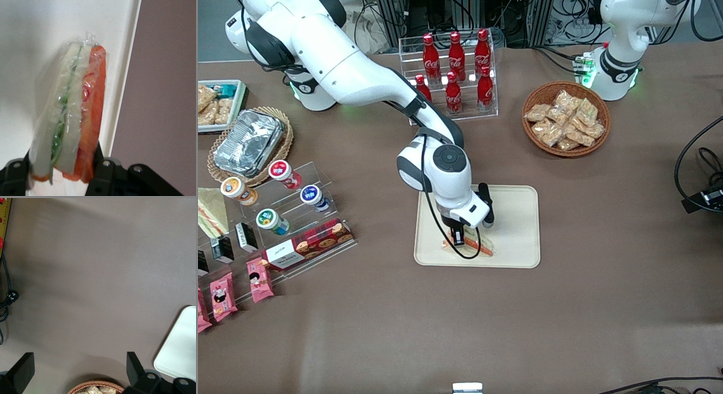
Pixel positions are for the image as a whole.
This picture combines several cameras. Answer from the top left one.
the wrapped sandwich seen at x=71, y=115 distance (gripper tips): 5 cm
